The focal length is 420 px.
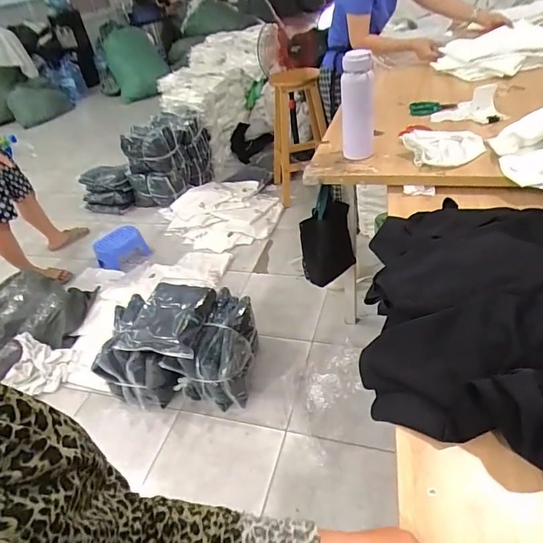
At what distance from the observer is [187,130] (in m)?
2.466

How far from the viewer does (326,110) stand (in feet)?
8.236

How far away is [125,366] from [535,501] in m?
1.219

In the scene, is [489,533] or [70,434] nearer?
[70,434]

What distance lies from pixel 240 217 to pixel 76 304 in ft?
3.284

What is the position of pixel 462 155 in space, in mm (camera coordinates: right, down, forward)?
(498, -303, 1104)

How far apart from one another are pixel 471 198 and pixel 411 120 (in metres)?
0.510

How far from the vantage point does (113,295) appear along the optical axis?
74.32 inches

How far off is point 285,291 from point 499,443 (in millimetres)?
1415

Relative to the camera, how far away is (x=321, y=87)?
7.820 feet

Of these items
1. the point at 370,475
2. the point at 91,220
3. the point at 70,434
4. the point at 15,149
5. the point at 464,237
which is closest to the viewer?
the point at 70,434

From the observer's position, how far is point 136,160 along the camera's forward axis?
2.396m

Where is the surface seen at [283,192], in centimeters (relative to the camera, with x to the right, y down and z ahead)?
(7.6, -48.5, 259.3)

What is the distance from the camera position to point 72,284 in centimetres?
201.0

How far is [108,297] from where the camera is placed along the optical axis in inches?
73.96

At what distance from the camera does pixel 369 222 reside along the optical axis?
88.22 inches

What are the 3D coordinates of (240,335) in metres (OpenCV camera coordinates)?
(-0.107, 0.224, 1.488)

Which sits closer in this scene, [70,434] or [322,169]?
[70,434]

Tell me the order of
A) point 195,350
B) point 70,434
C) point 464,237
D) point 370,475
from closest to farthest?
point 70,434, point 464,237, point 370,475, point 195,350

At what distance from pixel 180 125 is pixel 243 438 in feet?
6.047

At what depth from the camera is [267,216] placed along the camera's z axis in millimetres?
2376

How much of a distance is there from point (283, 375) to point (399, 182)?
83.2 cm

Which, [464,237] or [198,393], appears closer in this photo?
[464,237]
